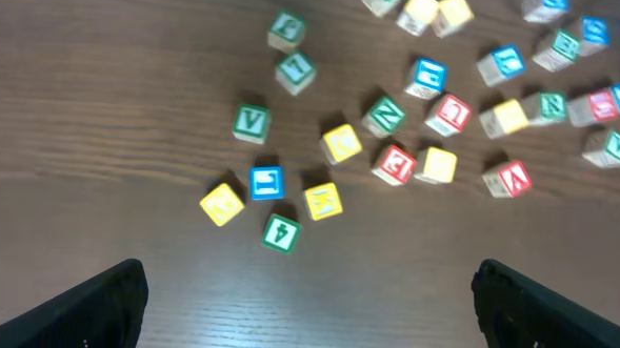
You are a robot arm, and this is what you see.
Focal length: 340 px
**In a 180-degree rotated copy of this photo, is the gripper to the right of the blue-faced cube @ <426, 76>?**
Yes

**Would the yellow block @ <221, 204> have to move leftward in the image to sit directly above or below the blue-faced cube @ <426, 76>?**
No

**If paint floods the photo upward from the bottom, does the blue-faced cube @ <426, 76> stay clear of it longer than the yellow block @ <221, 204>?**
Yes

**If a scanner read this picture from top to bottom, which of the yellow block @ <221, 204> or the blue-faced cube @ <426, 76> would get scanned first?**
The blue-faced cube

